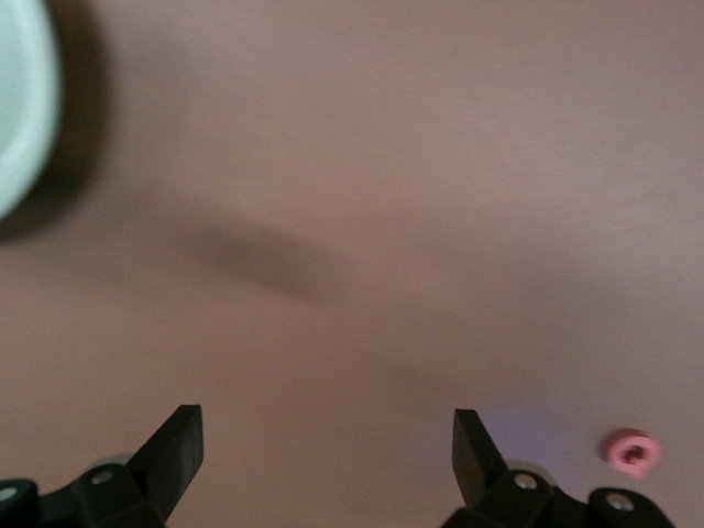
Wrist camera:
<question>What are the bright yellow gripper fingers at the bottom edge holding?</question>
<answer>Nothing, and the fingers are black.</answer>
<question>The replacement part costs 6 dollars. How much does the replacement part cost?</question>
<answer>The replacement part costs 6 dollars.</answer>
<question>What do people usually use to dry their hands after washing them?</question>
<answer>A towel</answer>
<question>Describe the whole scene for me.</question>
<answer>The camera looks at a plain, pinkish-brown surface with soft shadows on it. Part of a pale green, round-edged object shows in the top left corner, and a small pink ring-shaped piece lies at the lower right. Two black gripper fingers with metal screws reach in from the bottom edge.</answer>
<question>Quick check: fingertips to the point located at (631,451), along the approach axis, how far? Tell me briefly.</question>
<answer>About 137 millimeters, forward only.</answer>
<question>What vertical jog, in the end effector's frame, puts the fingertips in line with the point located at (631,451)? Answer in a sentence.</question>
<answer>Jog 83 millimeters down.</answer>
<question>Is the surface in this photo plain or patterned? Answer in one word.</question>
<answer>Plain</answer>
